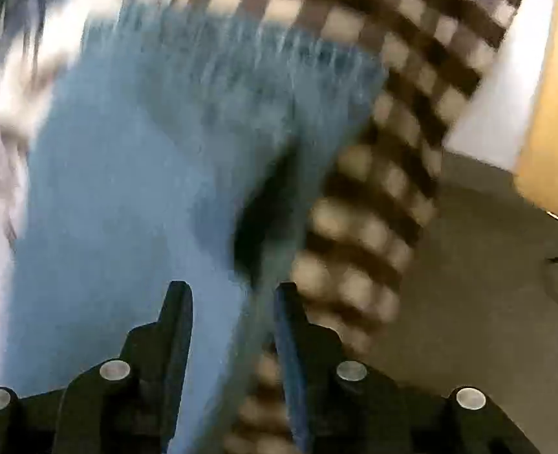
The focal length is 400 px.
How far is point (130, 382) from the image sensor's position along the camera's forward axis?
7.4 centimetres

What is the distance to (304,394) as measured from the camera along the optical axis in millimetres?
78

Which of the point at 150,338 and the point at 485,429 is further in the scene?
the point at 150,338

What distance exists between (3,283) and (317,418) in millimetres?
297

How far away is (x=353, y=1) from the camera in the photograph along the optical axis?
16.4 centimetres

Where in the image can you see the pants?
[168, 155]

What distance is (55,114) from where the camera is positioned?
19.8 cm

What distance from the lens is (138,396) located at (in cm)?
7.4

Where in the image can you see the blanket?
(396, 22)

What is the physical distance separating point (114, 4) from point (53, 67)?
0.206 ft

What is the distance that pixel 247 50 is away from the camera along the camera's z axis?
16.8 cm

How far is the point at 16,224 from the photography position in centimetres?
25.1

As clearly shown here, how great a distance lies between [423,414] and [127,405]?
0.060 m

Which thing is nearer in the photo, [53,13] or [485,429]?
[485,429]

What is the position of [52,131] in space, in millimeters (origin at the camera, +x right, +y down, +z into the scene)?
(-131, -54, 199)

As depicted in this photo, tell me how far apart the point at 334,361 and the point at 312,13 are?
0.153m

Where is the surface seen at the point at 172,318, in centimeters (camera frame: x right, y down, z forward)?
(-2.7, 2.4, 9.8)

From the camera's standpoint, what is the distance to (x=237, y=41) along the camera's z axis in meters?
0.169
